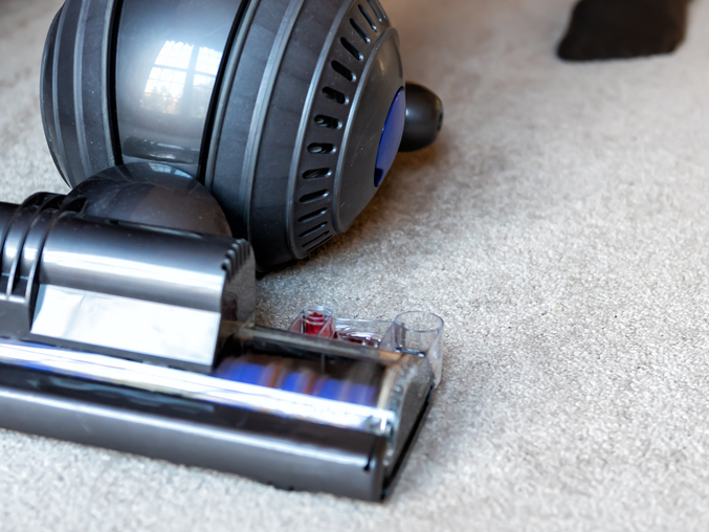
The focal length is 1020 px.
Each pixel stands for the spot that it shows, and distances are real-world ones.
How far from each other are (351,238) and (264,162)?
210 mm

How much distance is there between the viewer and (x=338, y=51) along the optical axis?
2.25 feet

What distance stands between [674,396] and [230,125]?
1.15ft

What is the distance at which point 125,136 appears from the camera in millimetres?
688

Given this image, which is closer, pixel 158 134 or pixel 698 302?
pixel 158 134

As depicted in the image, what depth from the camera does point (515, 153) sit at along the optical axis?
1.04 metres

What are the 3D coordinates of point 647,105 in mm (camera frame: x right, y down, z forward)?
(327, -180, 1150)

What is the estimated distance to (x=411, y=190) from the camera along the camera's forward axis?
96 centimetres

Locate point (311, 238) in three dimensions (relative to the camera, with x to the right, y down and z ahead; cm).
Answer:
(-3, -2, 74)

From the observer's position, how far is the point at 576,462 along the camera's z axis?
24.9 inches

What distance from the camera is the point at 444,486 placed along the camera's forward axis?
604mm

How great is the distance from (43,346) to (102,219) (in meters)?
0.08

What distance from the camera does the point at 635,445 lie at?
0.65 metres

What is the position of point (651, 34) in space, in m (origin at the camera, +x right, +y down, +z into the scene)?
(0.37, -0.29, 1.28)

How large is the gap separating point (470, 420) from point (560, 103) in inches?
23.1

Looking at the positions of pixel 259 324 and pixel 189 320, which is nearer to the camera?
pixel 189 320

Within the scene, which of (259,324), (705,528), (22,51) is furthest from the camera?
(22,51)

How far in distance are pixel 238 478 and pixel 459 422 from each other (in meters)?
0.15

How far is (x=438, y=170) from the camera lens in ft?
3.28

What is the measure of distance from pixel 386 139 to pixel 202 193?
0.17 m

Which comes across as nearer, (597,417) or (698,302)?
(597,417)

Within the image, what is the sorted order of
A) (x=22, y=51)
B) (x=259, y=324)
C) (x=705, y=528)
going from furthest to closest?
(x=22, y=51), (x=259, y=324), (x=705, y=528)

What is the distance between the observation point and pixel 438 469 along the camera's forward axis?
62 centimetres
